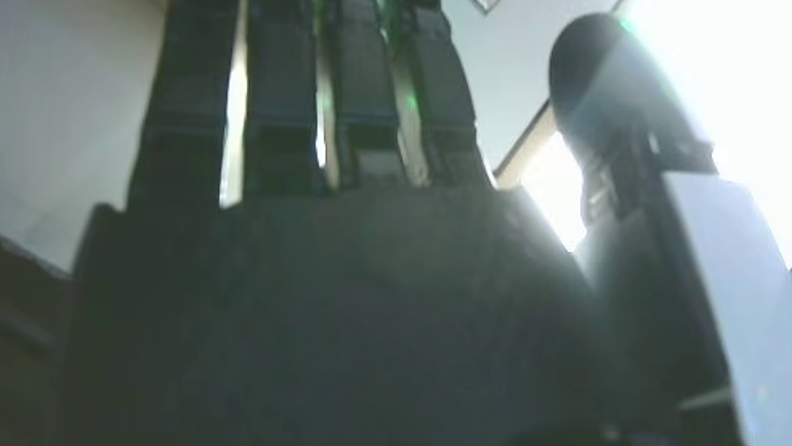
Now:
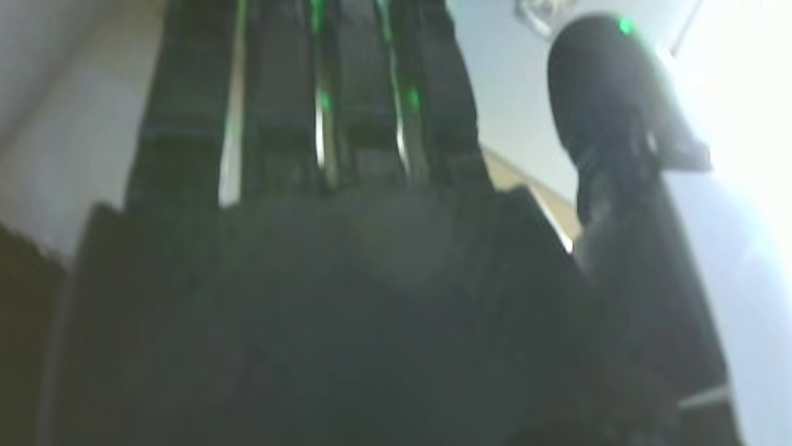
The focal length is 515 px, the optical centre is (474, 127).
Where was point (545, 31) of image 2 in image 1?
[484, 6]
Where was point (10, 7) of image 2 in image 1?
out of view
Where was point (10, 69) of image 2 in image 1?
out of view
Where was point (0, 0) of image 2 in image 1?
out of view
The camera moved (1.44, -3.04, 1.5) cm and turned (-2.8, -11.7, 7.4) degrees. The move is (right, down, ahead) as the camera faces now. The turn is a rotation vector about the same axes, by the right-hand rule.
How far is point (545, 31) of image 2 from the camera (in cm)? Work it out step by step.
Match in image 1: (484, 6)
Lens distortion: small
Without the rotation = (484, 6) rotated by (2.8, 11.7, -7.4) degrees = (574, -31)
Parallax in y = -31 − 31 = -62 px
Pixels from centre = -31 − 127 = -158 px
Depth = (focal length × move down − pixels from centre × move ahead) / parallax = (515 × (-3.04) − (-158) × 1.5) / (-62) = (-1565.6 − (-237)) / (-62) = -1328.6 / (-62) = 21.4 cm
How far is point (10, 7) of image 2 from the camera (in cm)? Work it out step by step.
Match in image 1: out of view, so can't triangulate
Depth by eye ≈ 22.1 cm
